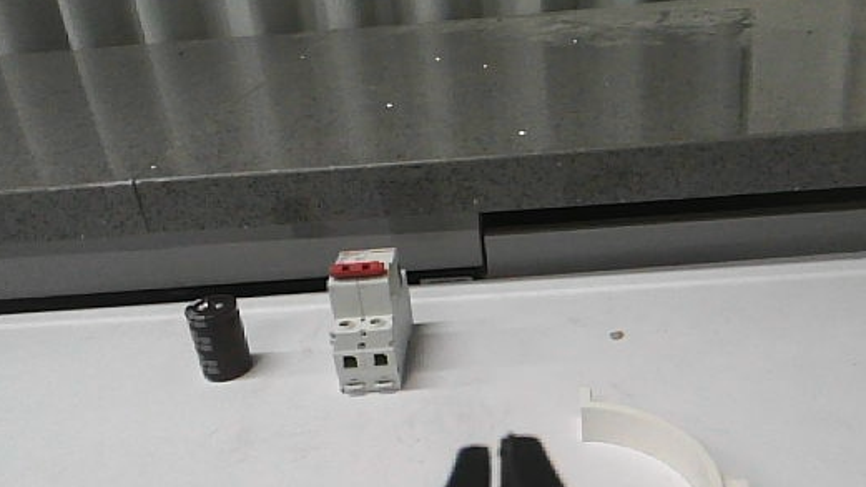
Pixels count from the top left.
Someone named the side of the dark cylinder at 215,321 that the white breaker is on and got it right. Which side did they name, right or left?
right
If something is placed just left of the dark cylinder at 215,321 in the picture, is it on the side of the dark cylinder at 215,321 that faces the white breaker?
no
